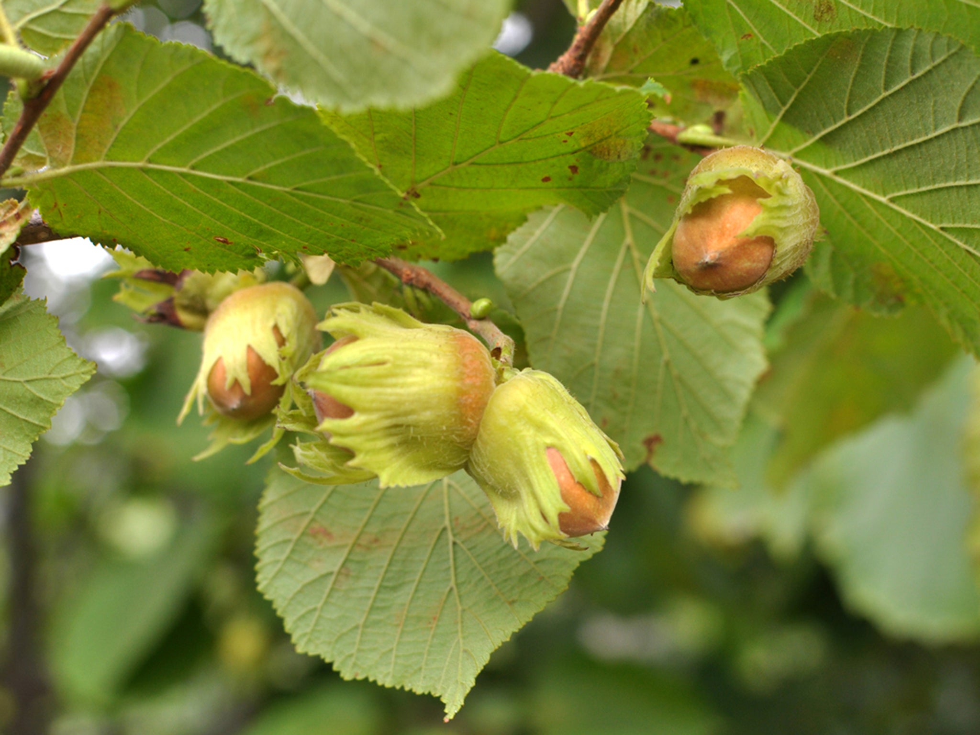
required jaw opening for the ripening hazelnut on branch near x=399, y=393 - 1.0 in
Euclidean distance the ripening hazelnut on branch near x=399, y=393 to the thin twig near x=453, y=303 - 1.1 in
